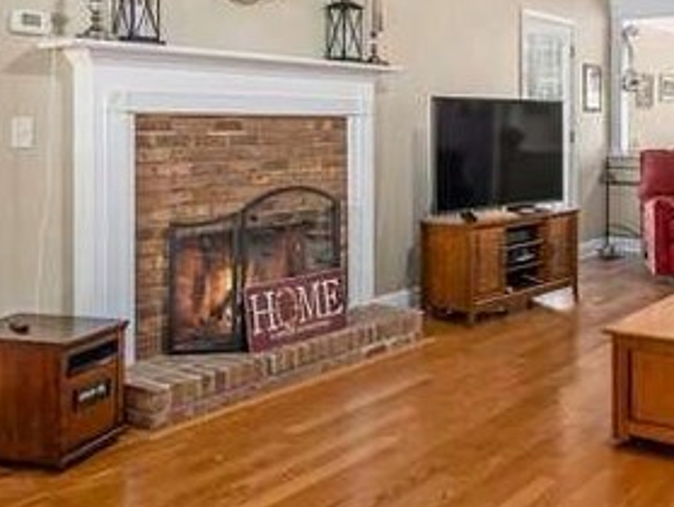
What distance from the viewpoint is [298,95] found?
176 inches

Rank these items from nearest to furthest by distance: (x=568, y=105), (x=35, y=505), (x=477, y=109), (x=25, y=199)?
(x=35, y=505), (x=25, y=199), (x=477, y=109), (x=568, y=105)

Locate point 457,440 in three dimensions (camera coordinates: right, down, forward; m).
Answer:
(0.47, 0.70, 3.35)

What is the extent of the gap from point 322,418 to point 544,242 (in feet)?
8.16

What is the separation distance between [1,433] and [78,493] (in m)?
0.45

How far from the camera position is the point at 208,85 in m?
4.07

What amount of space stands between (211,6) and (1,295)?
1.63m

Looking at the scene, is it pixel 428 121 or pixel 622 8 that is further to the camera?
pixel 622 8

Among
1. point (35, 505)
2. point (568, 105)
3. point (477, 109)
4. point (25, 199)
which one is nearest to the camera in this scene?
point (35, 505)

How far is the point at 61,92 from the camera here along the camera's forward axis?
12.3 feet

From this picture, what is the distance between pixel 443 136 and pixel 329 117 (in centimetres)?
81

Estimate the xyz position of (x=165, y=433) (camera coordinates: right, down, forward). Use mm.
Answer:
(-642, 679, 3584)

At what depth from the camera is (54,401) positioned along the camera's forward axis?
324cm

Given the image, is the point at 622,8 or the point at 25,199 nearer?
the point at 25,199

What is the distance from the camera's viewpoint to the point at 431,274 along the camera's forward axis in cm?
527

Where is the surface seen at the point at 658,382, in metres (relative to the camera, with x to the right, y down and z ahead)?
(1.18, 0.48, 3.08)

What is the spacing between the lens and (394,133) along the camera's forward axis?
17.4 ft

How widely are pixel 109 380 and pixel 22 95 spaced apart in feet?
3.94

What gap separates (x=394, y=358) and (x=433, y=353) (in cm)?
21

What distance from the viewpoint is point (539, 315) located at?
533cm

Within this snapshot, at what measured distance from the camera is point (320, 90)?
4.59 metres

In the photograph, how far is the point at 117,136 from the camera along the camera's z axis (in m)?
3.77

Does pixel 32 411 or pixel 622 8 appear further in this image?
pixel 622 8
